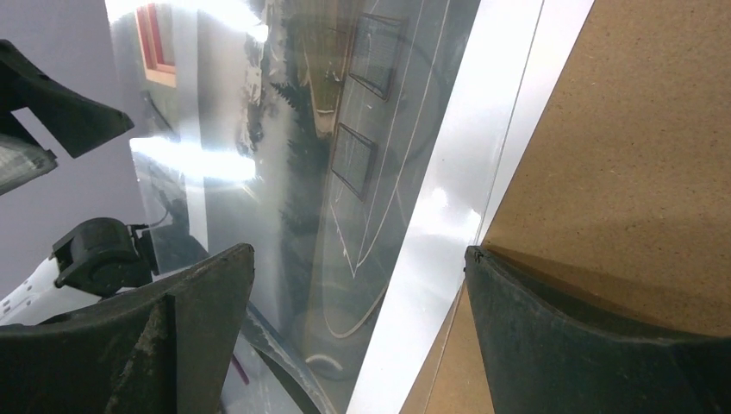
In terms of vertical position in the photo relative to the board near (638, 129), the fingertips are further down.
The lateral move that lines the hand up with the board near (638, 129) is 3.0 inches to the right.
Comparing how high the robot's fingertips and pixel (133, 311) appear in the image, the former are higher.
